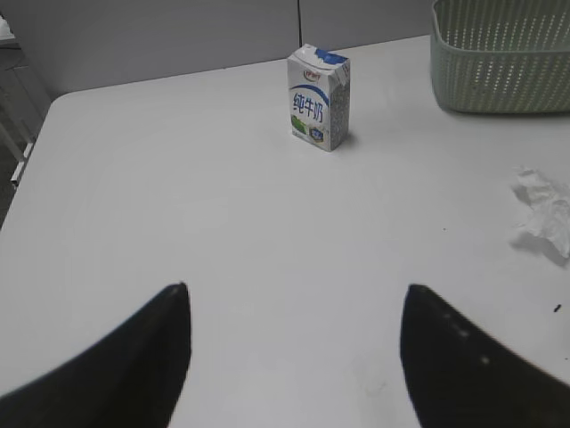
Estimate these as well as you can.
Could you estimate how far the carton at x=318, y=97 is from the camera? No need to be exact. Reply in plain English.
Somewhere near 469 mm.
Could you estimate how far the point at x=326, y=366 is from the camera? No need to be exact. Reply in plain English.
Somewhere near 339 mm.
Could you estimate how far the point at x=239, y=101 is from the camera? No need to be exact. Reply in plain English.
Somewhere near 600 mm.
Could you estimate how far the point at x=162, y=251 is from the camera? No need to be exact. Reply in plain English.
Somewhere near 429 mm.
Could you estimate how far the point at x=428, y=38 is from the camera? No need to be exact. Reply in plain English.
Somewhere near 675 mm.
